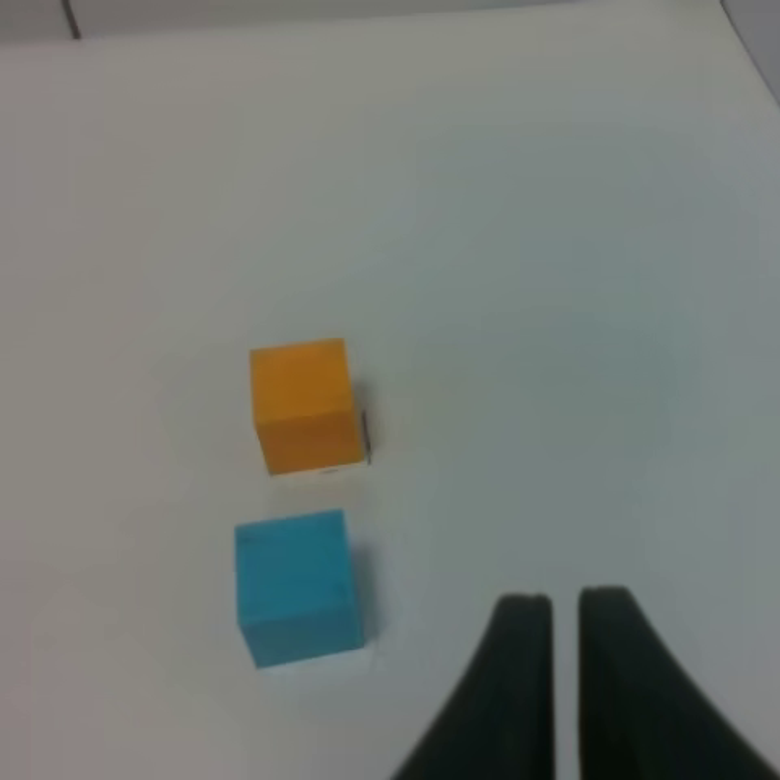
Compute the distance along the gripper's forward axis from the finger tips to the blue cube.
A. 20 cm
B. 40 cm
C. 10 cm
A
To grab the orange block, do I steer left or right?
A. right
B. left
B
Can you see if the blue cube is left of the fingertips?
A. No
B. Yes
B
How far away from the viewer does the orange block sit?
A. 9 cm
B. 41 cm
C. 25 cm
D. 15 cm
B
